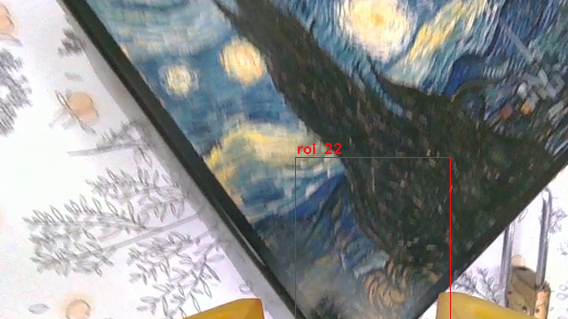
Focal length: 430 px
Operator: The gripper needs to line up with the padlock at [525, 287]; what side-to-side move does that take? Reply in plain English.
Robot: 0.090 m right to line up with the padlock at [525, 287].
